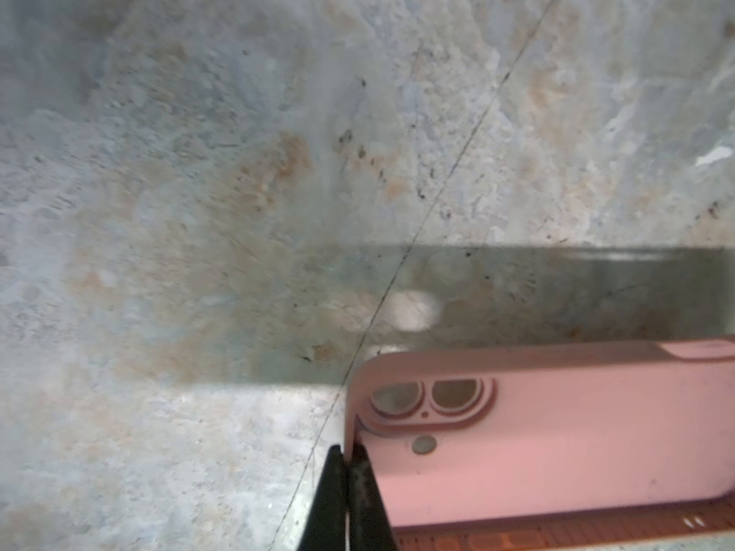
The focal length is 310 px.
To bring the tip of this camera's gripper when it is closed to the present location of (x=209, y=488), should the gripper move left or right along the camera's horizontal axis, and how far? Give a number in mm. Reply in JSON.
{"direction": "left", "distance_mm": 58}

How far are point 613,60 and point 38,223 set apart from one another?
0.182 meters

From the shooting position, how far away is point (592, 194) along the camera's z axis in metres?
0.107

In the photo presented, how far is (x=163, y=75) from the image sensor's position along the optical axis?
86 mm

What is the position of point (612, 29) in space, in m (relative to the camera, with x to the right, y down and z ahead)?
(0.070, -0.066, 0.096)

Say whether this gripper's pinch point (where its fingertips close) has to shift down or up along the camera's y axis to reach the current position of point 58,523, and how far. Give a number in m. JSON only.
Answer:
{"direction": "down", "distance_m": 0.045}

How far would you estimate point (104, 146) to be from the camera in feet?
0.290

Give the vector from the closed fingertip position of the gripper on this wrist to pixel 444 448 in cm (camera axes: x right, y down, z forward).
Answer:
(3.1, -0.3, 0.5)

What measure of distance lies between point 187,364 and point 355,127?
9.6 centimetres

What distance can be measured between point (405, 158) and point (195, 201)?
0.222ft

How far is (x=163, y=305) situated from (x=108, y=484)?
0.080 meters

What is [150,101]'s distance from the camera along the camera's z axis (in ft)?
0.286

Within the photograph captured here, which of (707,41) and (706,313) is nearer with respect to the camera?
(707,41)

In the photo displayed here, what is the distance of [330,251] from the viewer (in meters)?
0.103

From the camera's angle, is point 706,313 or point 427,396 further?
point 706,313

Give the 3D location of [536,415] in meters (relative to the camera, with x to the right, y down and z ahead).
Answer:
(0.051, 0.040, 0.097)

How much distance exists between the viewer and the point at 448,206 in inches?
4.08

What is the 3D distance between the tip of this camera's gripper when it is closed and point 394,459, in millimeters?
16

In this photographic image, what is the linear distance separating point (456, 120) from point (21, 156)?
132mm

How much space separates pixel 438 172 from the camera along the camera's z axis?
0.101m

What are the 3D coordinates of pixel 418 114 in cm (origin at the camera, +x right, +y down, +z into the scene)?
(1.5, -4.5, 9.6)

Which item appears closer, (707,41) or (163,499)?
(707,41)

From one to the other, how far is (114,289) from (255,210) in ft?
0.180

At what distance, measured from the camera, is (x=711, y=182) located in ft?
0.361

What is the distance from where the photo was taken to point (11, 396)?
0.342ft
